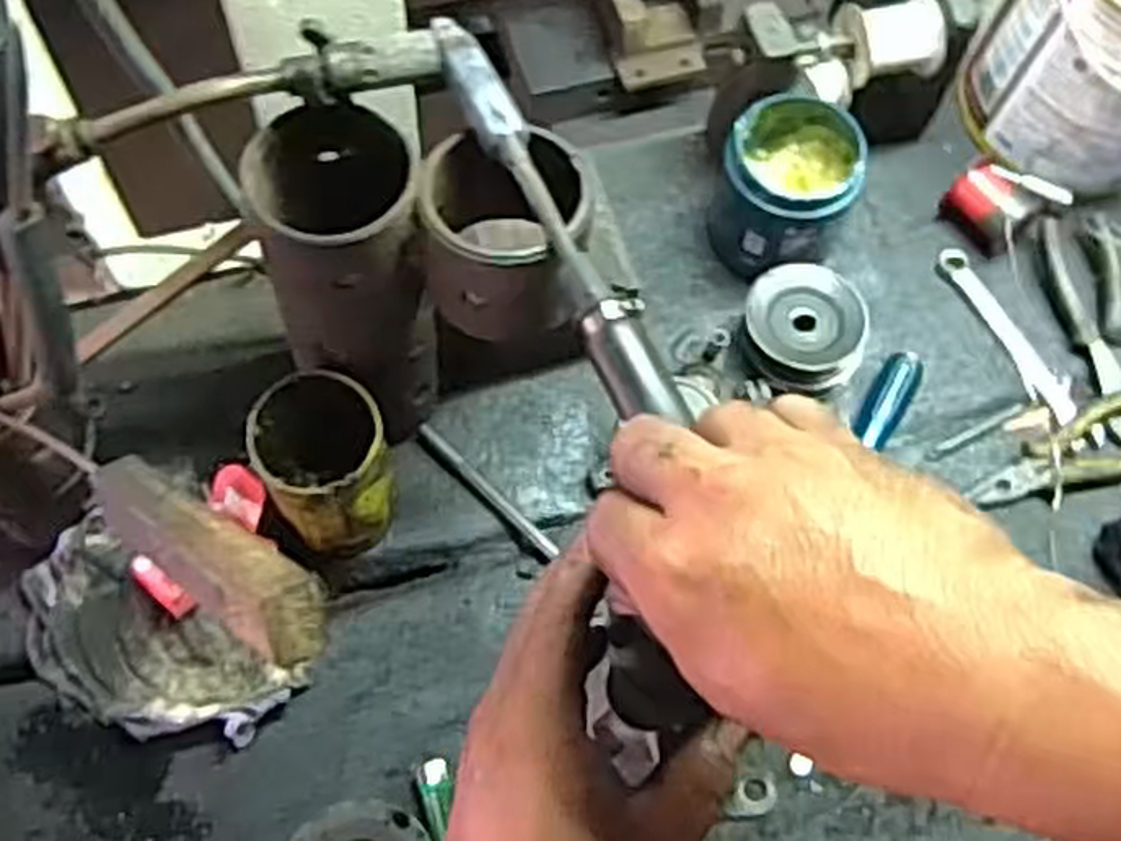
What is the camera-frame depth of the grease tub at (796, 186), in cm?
82.1
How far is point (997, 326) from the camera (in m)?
0.827
